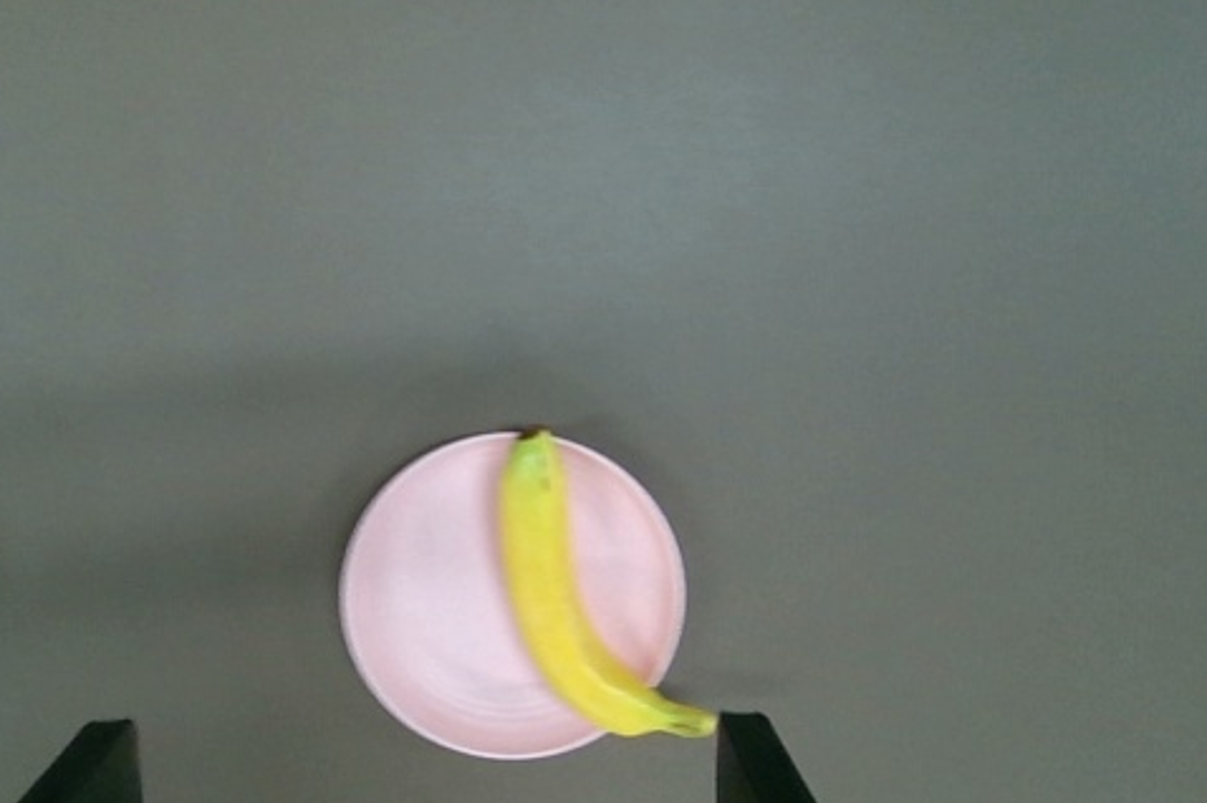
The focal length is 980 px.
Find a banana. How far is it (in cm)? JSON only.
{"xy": [564, 589], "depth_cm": 56.8}
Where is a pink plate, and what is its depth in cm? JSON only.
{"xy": [430, 614], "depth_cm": 58.4}
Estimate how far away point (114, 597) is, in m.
0.589
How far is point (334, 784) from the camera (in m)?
0.604
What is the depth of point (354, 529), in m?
0.586
